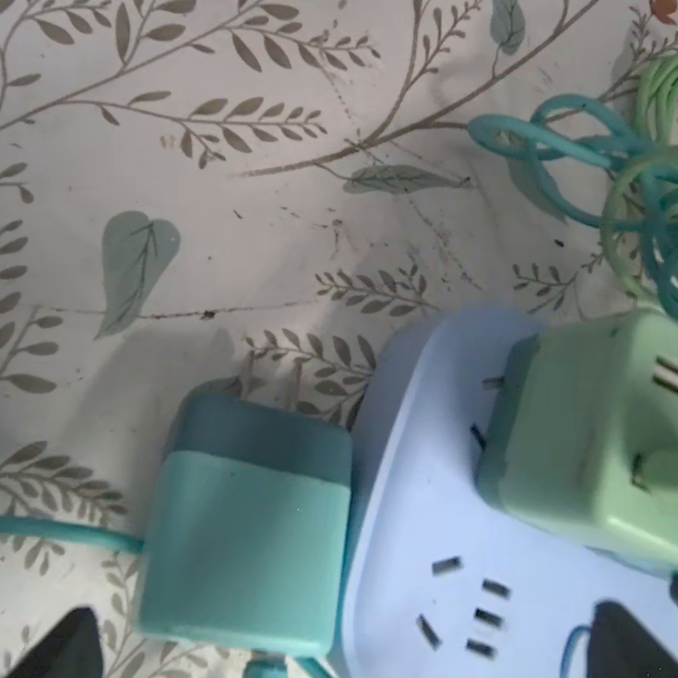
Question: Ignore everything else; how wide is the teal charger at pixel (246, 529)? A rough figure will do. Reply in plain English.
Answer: Just about 0.04 m.

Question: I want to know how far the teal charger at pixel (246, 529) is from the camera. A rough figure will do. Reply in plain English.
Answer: 0.13 m, roughly.

